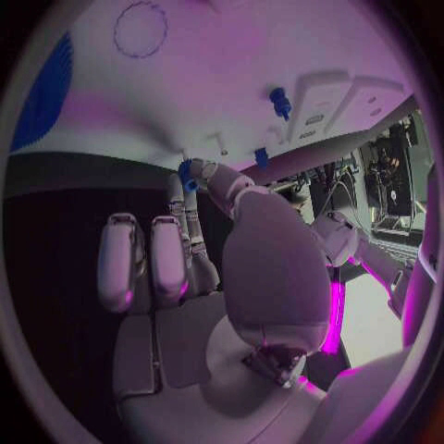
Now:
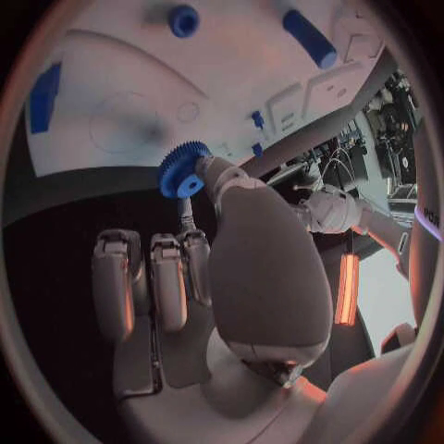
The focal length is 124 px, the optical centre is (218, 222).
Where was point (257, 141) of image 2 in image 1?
[264, 145]
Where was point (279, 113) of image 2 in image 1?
[310, 106]
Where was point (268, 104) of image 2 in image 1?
[305, 82]
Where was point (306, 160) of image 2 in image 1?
[297, 180]
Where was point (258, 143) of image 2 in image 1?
[264, 148]
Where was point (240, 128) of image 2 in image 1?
[248, 111]
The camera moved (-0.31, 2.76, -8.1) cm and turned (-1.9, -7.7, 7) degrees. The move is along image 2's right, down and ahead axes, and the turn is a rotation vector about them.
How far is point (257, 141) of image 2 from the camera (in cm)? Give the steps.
Same point in image 1: (264, 145)
Lens distortion: too large to triangulate
Depth by eye ≈ 23.8 cm
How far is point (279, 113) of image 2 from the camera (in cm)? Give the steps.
Same point in image 1: (310, 106)
Lens distortion: too large to triangulate
Depth by eye ≈ 14.8 cm
